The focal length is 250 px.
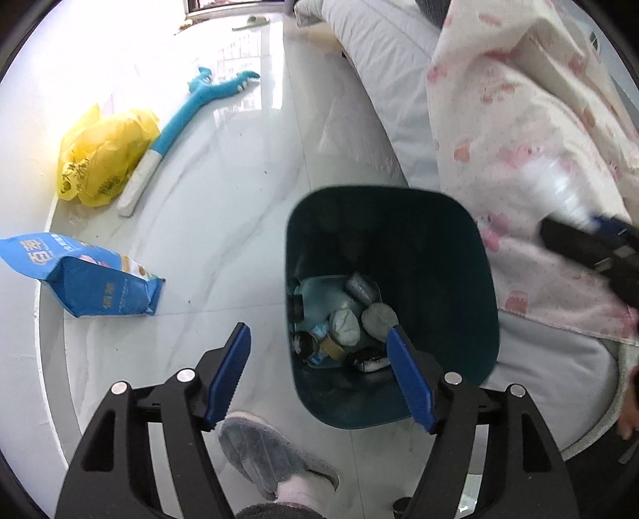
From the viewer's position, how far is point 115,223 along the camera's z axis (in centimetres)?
45.8

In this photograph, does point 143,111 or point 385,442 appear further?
point 143,111

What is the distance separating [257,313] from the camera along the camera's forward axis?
45.7cm

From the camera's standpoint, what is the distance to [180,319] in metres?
0.428

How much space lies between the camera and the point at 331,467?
0.379 meters

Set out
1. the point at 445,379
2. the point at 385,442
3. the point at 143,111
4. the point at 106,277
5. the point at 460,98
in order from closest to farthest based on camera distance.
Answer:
the point at 445,379, the point at 460,98, the point at 106,277, the point at 385,442, the point at 143,111

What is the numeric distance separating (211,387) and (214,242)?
460mm

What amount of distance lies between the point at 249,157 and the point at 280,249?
0.859 ft

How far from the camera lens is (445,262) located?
11.69 inches

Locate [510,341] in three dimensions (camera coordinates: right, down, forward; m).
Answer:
(0.202, 0.081, 0.188)

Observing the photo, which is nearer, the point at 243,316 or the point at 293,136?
the point at 243,316

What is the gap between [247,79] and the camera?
0.639 meters

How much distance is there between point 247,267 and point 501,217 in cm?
43.8

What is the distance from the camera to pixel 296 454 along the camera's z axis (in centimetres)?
33.9

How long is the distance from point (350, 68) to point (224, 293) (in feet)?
3.185

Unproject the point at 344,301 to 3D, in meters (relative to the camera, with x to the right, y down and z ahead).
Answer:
(0.052, 0.072, 0.478)

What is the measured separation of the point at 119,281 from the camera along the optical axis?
0.299 metres

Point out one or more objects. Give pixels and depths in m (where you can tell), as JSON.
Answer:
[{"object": "pink-patterned quilt", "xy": [531, 132]}, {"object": "dark teal trash bin", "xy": [445, 326], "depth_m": 0.305}, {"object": "grey slipper", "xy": [276, 459], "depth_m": 0.329}, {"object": "yellow plastic bag", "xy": [100, 160]}, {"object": "blue snack bag", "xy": [88, 280]}, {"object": "cardboard ring", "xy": [332, 347]}]
